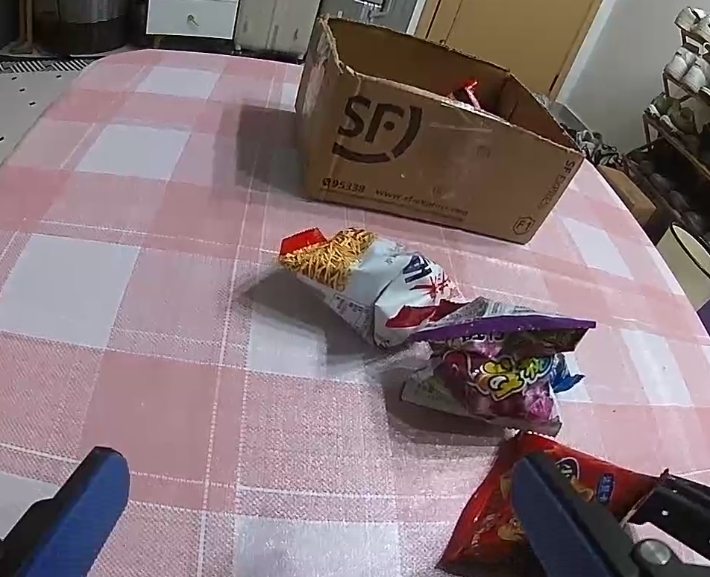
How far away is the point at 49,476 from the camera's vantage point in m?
0.160

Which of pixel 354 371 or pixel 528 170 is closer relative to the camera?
pixel 354 371

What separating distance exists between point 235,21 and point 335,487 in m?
1.865

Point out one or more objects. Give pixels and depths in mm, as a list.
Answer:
- purple bag (497,371): 210 mm
- box (422,151): 318 mm
- red bag (489,516): 192 mm
- white bag (370,282): 236 mm

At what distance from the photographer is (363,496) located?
201 mm

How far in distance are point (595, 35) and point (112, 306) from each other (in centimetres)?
323.6

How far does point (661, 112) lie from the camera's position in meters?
1.666

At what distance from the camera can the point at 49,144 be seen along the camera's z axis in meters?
0.318

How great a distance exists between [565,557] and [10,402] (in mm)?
235

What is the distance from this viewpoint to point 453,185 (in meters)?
0.342

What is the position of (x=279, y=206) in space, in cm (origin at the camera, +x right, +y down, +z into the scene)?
(-5.5, -6.1, 33.3)

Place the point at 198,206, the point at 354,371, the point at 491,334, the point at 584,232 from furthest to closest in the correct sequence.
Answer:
1. the point at 584,232
2. the point at 198,206
3. the point at 354,371
4. the point at 491,334

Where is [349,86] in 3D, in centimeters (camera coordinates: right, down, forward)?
(-0.2, -13.1, 28.0)

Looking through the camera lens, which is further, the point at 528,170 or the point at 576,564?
the point at 528,170

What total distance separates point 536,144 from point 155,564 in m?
0.348

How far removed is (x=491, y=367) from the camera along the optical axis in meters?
0.211

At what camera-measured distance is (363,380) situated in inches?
9.76

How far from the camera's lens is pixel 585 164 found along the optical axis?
644 mm
